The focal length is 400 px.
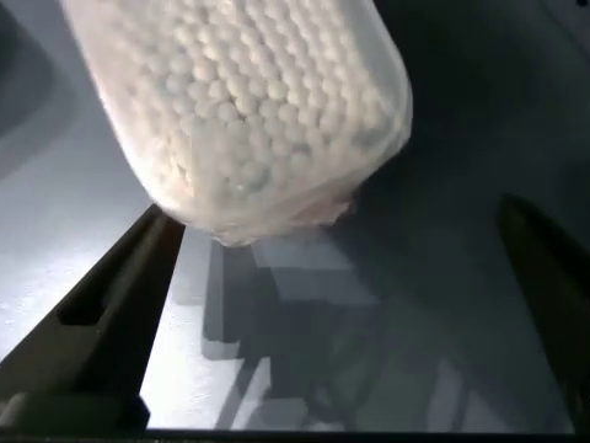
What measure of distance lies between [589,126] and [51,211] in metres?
0.244

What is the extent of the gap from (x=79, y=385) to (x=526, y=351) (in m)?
0.176

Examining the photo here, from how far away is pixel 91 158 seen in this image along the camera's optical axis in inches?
6.52

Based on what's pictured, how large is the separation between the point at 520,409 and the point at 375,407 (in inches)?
2.56

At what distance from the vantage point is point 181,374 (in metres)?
0.158

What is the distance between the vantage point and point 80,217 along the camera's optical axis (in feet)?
0.530

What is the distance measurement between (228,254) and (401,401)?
9.3cm

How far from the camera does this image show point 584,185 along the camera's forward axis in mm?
186

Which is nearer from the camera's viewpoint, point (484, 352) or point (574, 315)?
point (574, 315)

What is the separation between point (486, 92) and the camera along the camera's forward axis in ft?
0.608

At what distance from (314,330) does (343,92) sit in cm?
10.2

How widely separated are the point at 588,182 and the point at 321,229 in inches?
5.16

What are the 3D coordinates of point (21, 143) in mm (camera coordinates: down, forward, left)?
(-31, 164, 109)

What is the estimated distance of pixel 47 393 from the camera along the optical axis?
0.066 metres

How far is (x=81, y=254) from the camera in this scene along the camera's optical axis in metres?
0.159

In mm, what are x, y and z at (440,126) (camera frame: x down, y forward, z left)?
(-43, 181, -66)

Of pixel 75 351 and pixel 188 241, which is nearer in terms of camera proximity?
pixel 75 351

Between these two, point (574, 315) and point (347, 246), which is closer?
point (574, 315)

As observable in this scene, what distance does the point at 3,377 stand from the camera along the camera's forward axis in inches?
2.72

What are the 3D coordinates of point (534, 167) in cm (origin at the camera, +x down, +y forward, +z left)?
(-2.5, 18.4, -11.1)

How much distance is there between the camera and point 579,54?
194 millimetres
